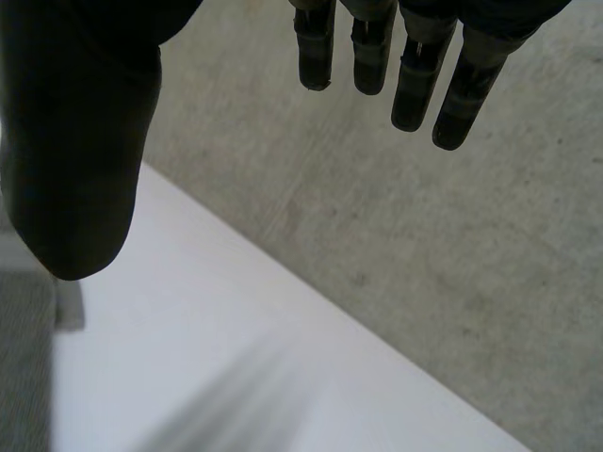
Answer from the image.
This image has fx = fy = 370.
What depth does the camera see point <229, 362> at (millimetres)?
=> Approximately 475mm.
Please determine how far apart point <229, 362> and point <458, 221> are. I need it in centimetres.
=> It comes to 43.3cm.
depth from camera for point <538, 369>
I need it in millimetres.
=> Point <538, 369> sits about 613mm away.
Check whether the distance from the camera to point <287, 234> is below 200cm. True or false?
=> True.
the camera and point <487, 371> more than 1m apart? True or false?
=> False.
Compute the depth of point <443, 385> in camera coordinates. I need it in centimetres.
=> Looks like 66.5cm.
